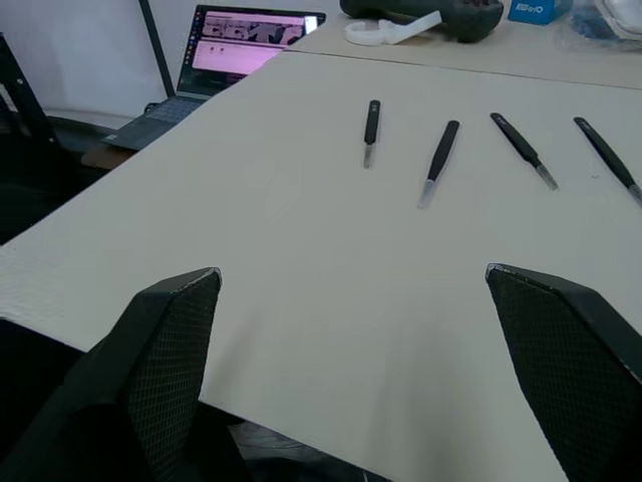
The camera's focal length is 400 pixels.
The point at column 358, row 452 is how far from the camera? I'd say 131mm.
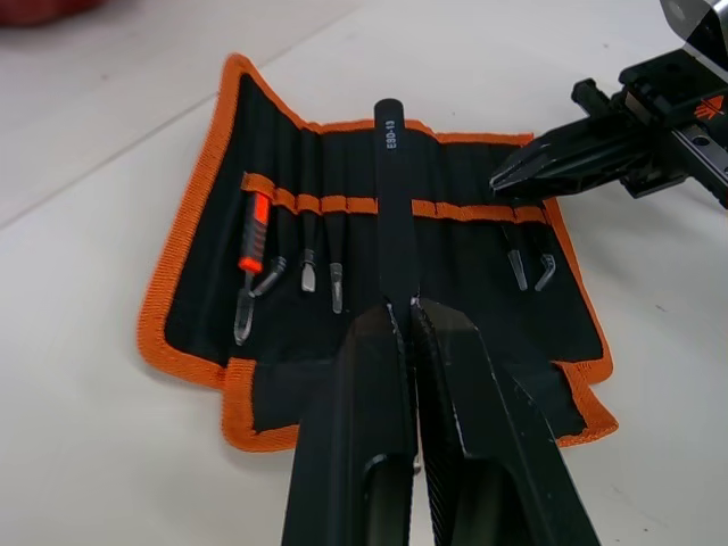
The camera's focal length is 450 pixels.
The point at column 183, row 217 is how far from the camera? I'd say 199mm.
